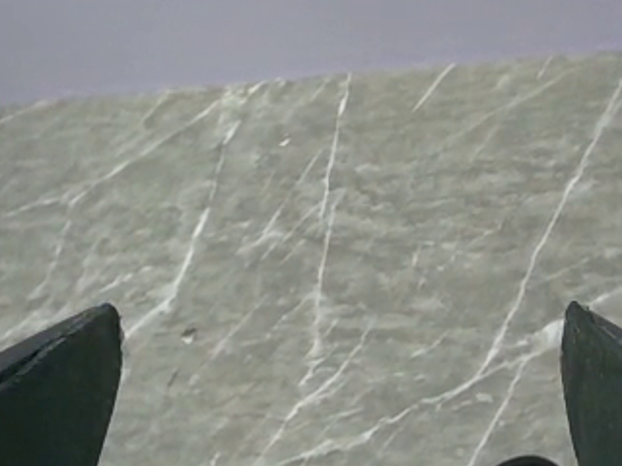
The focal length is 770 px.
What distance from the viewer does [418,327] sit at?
17.90 inches

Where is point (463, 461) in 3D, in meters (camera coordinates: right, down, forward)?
(0.078, 0.116, 0.385)

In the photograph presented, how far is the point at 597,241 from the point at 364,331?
15.2 cm

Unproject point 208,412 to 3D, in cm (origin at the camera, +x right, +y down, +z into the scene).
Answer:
(-6.0, 10.7, 46.1)

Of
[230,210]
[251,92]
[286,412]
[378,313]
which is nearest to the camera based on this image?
[286,412]

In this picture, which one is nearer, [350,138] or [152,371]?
[152,371]

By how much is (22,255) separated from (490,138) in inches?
15.25

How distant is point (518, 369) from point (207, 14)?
0.437 meters

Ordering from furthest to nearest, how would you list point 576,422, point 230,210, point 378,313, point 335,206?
1. point 230,210
2. point 335,206
3. point 378,313
4. point 576,422

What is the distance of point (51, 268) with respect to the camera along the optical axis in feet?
2.016

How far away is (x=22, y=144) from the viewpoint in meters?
0.775

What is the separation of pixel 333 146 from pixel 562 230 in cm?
20.7

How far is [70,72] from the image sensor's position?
2.617 ft

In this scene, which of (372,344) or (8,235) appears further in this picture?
(8,235)

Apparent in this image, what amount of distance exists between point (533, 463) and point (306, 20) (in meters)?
0.439

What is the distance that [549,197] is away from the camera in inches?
19.43

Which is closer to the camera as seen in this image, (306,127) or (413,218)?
(413,218)

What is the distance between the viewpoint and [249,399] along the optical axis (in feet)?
1.502

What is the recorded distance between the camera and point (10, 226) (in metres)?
0.676

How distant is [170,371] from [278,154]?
0.210 metres

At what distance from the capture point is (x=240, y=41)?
69.7cm

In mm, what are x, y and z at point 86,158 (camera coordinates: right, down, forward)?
(-205, -69, 717)

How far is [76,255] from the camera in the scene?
61.6cm
